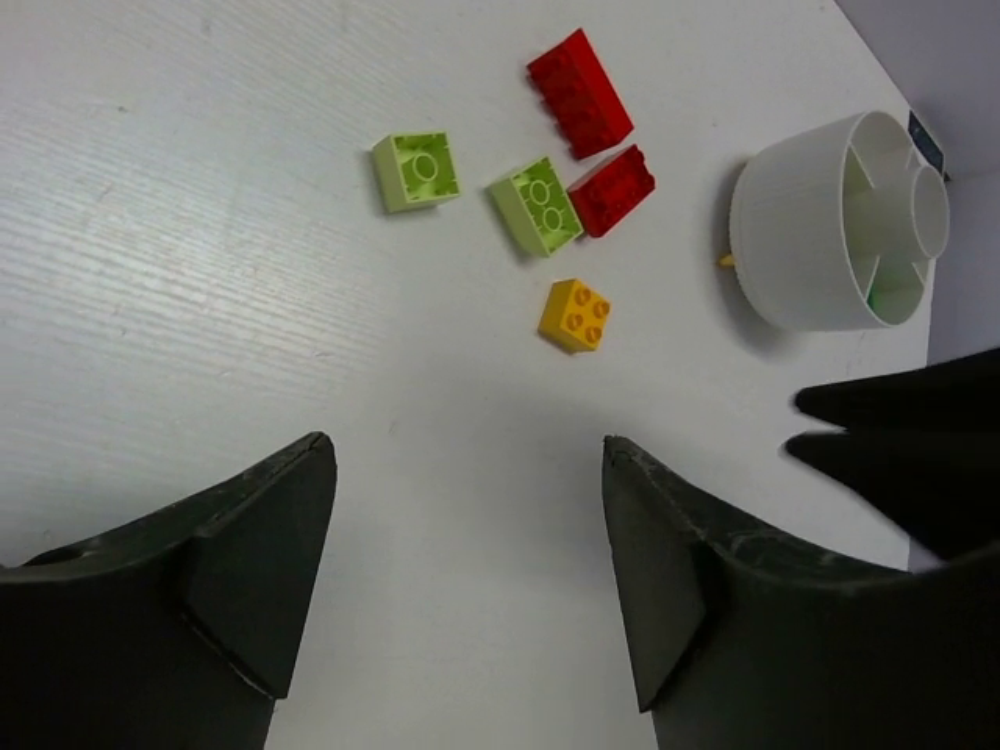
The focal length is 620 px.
The gripper should back off from the yellow-orange lego at (574, 316); which way should it move sideways?

left

Does the gripper overshoot the green brick at (533, 199) with its fingertips when it advances 14 centimeters in its pointing direction? (Y/N)

N

Considering only the image's vertical axis, to reach the long red lego at (571, 78), which way does the green brick at (533, 199) need to move?

up

In the frame, is the long red lego at (571, 78) right or left of the jaws?

right

